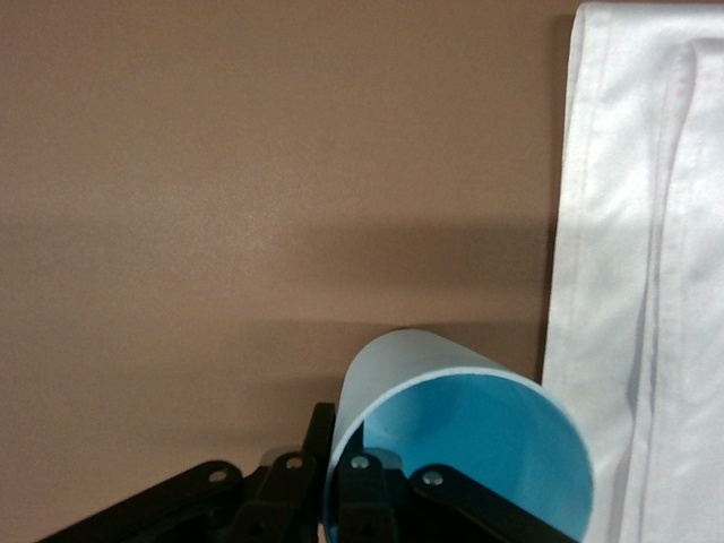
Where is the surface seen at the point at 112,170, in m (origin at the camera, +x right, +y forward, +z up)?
(-0.115, 0.198, 0.048)

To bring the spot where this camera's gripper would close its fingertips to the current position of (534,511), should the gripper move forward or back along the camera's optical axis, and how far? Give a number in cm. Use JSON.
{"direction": "back", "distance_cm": 1.9}

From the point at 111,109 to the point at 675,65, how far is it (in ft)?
0.820

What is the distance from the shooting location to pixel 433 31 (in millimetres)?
192

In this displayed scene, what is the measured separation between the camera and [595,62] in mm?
190

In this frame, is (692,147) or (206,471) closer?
(206,471)

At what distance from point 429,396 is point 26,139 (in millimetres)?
218

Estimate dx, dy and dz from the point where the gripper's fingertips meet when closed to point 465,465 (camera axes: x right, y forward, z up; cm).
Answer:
(5.2, 1.7, -1.6)

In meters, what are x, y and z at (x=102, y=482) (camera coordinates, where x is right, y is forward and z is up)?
(-0.127, 0.210, -0.100)

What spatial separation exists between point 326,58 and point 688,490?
10.28 inches

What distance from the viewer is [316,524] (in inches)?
4.64

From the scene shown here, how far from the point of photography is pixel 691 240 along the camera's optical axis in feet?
0.642

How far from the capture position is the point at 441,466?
114 mm

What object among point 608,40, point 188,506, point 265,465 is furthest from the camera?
point 608,40

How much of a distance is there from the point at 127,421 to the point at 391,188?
0.546 ft

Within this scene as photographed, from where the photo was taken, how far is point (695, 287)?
0.648ft

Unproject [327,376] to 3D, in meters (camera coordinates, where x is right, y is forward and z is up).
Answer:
(-0.018, 0.205, -0.047)

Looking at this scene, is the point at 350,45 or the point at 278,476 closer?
the point at 278,476

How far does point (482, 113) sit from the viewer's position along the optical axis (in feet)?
0.639

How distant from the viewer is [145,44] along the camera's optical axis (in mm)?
194

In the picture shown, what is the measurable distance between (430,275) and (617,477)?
131 mm

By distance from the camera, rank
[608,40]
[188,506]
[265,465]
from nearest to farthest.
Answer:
[188,506] < [265,465] < [608,40]

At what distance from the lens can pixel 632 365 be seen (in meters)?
0.202

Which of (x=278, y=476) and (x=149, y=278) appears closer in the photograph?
(x=278, y=476)

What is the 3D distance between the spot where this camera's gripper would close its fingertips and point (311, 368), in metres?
0.047

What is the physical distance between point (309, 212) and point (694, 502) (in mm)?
227

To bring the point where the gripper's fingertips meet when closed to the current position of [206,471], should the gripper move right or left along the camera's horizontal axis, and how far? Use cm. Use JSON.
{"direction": "left", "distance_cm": 3.0}
